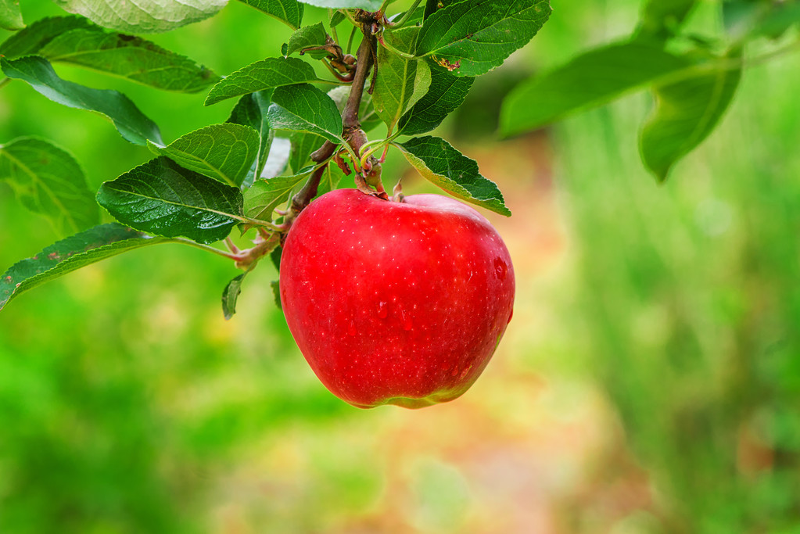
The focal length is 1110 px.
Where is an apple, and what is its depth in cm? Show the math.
Location: (395, 295)
Opposite edges: (281, 259), (504, 331)
Span in pixels = sqrt((504 - 281)^2 + (331 - 259)^2) = 234 px
Actual span: about 7.8 cm
Depth = focal length * actual span / span in pixels = 1110 * 7.8 / 234 = 37.0 cm
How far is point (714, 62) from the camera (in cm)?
47.7
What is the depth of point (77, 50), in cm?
40.6
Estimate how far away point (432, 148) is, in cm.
36.2
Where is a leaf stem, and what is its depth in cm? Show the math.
Location: (205, 248)
Opposite edges: (172, 238), (238, 258)
Span in pixels = sqrt((238 - 172)^2 + (258 - 238)^2) = 69 px
Actual span: about 2.5 cm
Depth = focal length * actual span / span in pixels = 1110 * 2.5 / 69 = 40.2 cm
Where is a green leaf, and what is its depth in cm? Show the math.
Location: (585, 84)
Opposite edges: (500, 116), (684, 59)
Span in pixels = sqrt((684 - 500)^2 + (116 - 59)^2) = 193 px
Actual span: about 7.5 cm
Depth = focal length * actual span / span in pixels = 1110 * 7.5 / 193 = 43.1 cm
